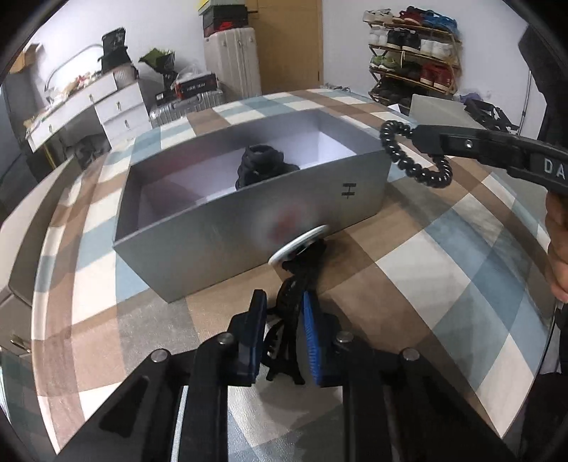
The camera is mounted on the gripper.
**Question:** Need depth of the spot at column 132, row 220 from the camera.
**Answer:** Looks like 0.115 metres.

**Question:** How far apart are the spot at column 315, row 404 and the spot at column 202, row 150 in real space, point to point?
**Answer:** Roughly 0.198 metres in a straight line.

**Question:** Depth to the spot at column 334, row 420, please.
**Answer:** 0.085 metres, roughly.

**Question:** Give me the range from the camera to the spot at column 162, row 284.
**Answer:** I'd say 0.116 metres.

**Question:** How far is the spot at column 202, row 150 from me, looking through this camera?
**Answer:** Roughly 0.163 metres.

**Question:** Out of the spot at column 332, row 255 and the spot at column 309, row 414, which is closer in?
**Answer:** Pretty sure it's the spot at column 309, row 414.

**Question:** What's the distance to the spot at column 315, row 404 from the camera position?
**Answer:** I'd estimate 0.092 metres.

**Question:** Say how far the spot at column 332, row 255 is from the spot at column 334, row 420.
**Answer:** 0.109 metres

